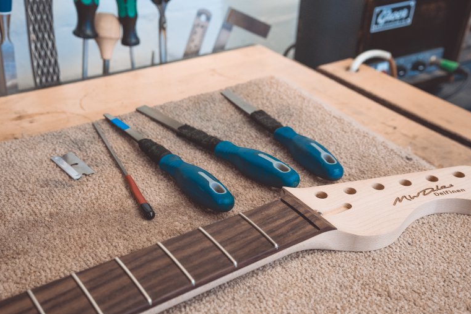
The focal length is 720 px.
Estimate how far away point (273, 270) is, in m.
0.553
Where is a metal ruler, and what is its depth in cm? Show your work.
Position in the image: (197, 33)
Opposite edges: (189, 57), (206, 9)
Size in pixels = sqrt((206 - 189)^2 + (57 - 9)^2) = 51 px
Actual size ≈ 7.2 cm
Depth = focal length * actual size / size in pixels = 720 * 7.2 / 51 = 101.6 cm
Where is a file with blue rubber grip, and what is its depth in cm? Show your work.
Position in the image: (232, 153)
Opposite edges: (137, 108), (299, 183)
Size in pixels = sqrt((299 - 137)^2 + (183 - 108)^2) = 179 px
Actual size ≈ 15.9 cm
Depth = focal length * actual size / size in pixels = 720 * 15.9 / 179 = 64.0 cm
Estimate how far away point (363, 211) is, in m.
0.582
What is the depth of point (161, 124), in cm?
71.5
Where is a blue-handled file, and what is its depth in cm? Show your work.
Position in the image: (293, 141)
Opposite edges: (223, 90), (341, 176)
Size in pixels = sqrt((341 - 223)^2 + (176 - 90)^2) = 146 px
Actual size ≈ 13.3 cm
Depth = focal length * actual size / size in pixels = 720 * 13.3 / 146 = 65.6 cm
